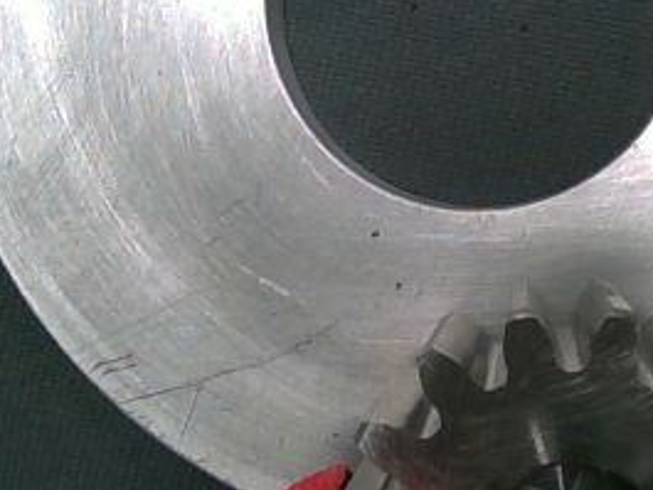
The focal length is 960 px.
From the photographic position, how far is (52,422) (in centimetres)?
13.4

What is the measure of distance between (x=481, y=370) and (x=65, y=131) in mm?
67

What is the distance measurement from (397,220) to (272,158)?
0.056 feet

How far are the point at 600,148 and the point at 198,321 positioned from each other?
2.14 inches

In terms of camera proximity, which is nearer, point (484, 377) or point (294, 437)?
point (484, 377)

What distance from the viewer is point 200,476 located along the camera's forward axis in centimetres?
13.0

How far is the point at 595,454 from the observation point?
0.252ft

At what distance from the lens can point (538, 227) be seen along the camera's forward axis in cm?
11.2

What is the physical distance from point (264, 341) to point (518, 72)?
1.81 inches

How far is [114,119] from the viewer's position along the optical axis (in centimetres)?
12.2

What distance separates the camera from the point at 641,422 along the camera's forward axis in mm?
76

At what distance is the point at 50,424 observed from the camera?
0.441 feet

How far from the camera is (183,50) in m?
0.120

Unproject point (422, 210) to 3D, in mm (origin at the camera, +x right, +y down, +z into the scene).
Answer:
(12, -4, 115)

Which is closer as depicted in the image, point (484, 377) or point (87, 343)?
point (484, 377)

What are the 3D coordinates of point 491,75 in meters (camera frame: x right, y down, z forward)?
(0.021, -0.021, 0.117)

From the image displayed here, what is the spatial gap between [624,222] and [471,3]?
0.033m

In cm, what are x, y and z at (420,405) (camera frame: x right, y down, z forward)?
(0.8, 1.4, 8.2)

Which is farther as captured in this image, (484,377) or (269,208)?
(269,208)

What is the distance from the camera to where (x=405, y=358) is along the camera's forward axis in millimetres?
117

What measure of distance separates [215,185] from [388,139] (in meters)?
0.022
